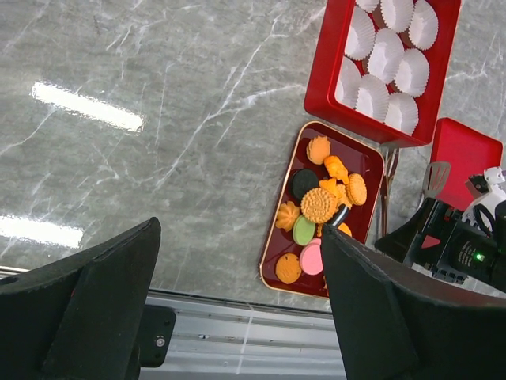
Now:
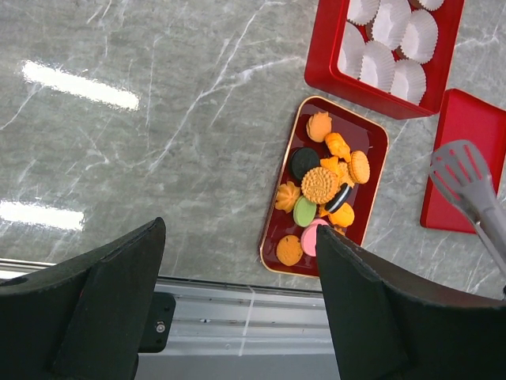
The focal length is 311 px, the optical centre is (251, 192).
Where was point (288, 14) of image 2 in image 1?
[290, 46]
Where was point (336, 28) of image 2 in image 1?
[334, 60]
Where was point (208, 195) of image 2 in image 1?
[211, 212]
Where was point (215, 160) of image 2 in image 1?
[219, 178]
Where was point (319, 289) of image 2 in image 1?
[317, 307]
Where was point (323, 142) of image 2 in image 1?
[322, 164]
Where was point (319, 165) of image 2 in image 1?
[318, 186]
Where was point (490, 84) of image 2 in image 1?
[480, 114]
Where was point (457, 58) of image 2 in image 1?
[448, 90]
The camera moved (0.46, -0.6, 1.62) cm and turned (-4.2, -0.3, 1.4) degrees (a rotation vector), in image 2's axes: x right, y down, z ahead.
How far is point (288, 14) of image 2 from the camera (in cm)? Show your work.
Same point in image 1: (290, 46)
Lens distortion: small
With the camera's turn undone = (290, 46) rotated by (4.2, 0.3, -1.4) degrees = (289, 16)
Parallax in y = 16 - 14 = 2 px, too small to triangulate
Estimated depth ≈ 39.8 cm
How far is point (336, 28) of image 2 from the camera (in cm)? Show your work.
Same point in image 1: (334, 60)
Lens distortion: small
With the camera's turn undone = (334, 60) rotated by (4.2, 0.3, -1.4) degrees = (335, 30)
Parallax in y = 30 - 28 = 2 px, too small to triangulate
Estimated depth ≈ 36.6 cm
